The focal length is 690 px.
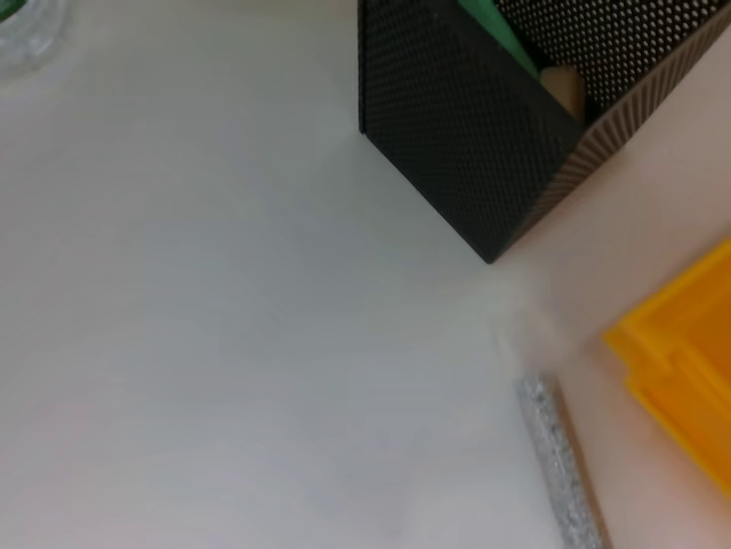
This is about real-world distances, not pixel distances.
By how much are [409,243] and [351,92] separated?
6.4 centimetres

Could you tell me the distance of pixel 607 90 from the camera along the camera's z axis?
246 mm

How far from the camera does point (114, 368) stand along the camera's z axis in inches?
9.28

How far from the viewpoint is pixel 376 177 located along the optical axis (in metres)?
0.257

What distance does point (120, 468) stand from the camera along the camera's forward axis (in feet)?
0.747

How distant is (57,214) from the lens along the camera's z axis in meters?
0.249

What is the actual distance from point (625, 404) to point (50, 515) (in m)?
0.192

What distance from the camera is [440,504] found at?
0.747ft

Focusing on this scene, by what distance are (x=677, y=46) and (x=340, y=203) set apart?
0.131 m

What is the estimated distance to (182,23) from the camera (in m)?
0.271

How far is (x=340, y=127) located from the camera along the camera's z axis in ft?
0.859

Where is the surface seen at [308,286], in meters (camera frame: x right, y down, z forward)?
(-0.023, 0.004, 0.245)

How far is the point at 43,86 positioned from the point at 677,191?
24.0 centimetres

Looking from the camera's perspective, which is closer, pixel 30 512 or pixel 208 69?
pixel 30 512

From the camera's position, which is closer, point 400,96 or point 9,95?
point 400,96

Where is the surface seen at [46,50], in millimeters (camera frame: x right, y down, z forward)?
(-123, -85, 262)

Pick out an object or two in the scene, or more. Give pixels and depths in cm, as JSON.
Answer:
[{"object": "pen holder", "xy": [480, 126], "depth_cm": 17.9}]
